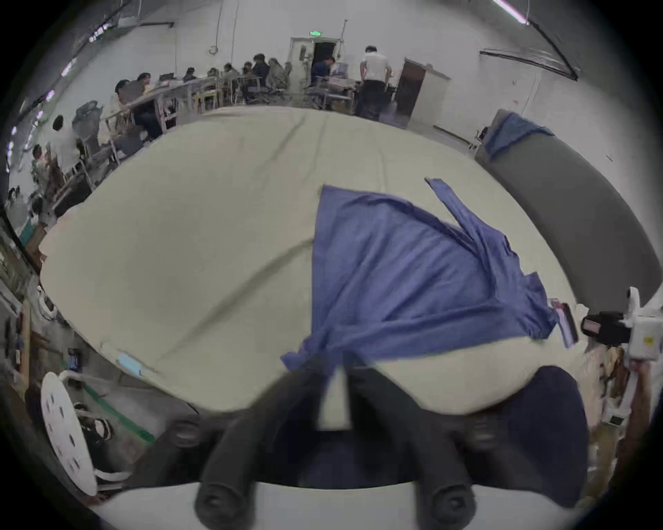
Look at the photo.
Q1. What depth would a depth sensor at the camera report for the blue long-sleeved shirt @ (x=413, y=272)? Answer in cm.
A1. 30.7

Q2. Can you tell how far the spot at pixel (x=183, y=204) is from the camera? Answer in cm.
A2. 32.5

Q3. Depth to the spot at pixel (x=475, y=378), please. Answer in cm.
A3. 21.0

Q4. Checking: how far is the spot at pixel (x=408, y=132) from my camera right now? Answer in cm.
A4. 106.6

